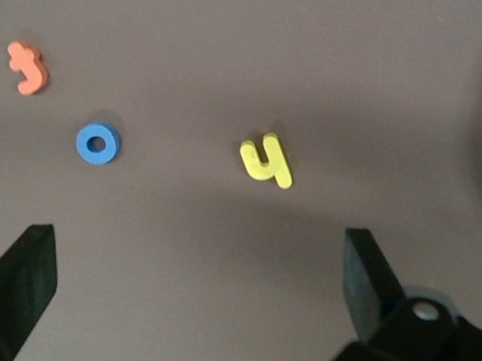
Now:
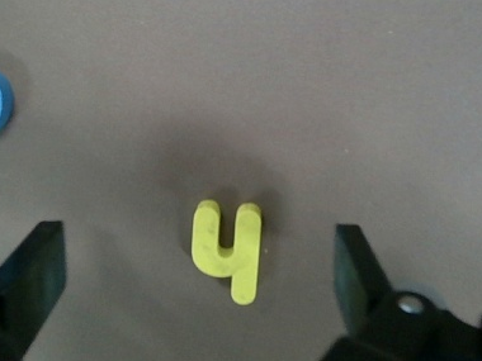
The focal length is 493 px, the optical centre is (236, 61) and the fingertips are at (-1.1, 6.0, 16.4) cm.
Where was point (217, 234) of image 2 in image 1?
[257, 157]
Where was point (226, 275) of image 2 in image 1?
[271, 176]
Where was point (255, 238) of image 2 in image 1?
[278, 150]
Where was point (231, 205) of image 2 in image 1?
[260, 139]
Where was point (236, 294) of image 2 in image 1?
[280, 183]
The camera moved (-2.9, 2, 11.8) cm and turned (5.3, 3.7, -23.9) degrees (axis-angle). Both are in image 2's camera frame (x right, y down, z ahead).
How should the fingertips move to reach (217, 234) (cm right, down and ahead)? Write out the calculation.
Same point in image 1: (257, 157)
Lens distortion: small
Corrected for the turn = (257, 157) rotated by (-5.3, -3.7, 23.9) degrees = (175, 198)
Shift in x = 175 − 217 = -42 px
Pixels from centre = 175 − 236 = -61 px
Depth = (focal length × move right − pixels from centre × move ahead) / shift = (493 × (-2.9) − (-61) × 11.8) / (-42) = (-1429.7 − (-719.8)) / (-42) = -709.9 / (-42) = 16.9 cm
Right of the camera = (x − centre x) × depth / focal length = (217 − 236) × 16.9 / 493 = -0.7 cm
Down from the camera = (y − centre y) × depth / focal length = (234 − 61) × 16.9 / 493 = 5.9 cm
Offset = (right, down, depth) − fingertips = (-0.7, 5.9, 16.9) − (-1.1, 6.0, 16.4) = (0.4, -0.1, 0.5) cm
Is that point where the fingertips would close? maybe
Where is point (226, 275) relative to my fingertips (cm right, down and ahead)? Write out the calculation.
Same point in image 1: (271, 176)
Lens distortion: small
Corrected for the turn = (271, 176) rotated by (-5.3, -3.7, 23.9) degrees = (180, 222)
Shift in y = 222 − 275 = -53 px
Pixels from centre = 222 − 61 = 161 px
Depth = (focal length × move down − pixels from centre × move ahead) / shift = (493 × 2 − 161 × 11.8) / (-53) = (986 − 1899.8) / (-53) = -913.8 / (-53) = 17.2 cm
Right of the camera = (x − centre x) × depth / focal length = (226 − 236) × 17.2 / 493 = -0.3 cm
Down from the camera = (y − centre y) × depth / focal length = (275 − 61) × 17.2 / 493 = 7.5 cm
Offset = (right, down, depth) − fingertips = (-0.3, 7.5, 17.2) − (-1.1, 6.0, 16.4) = (0.8, 1.5, 0.8) cm
Is that point where the fingertips would close? maybe
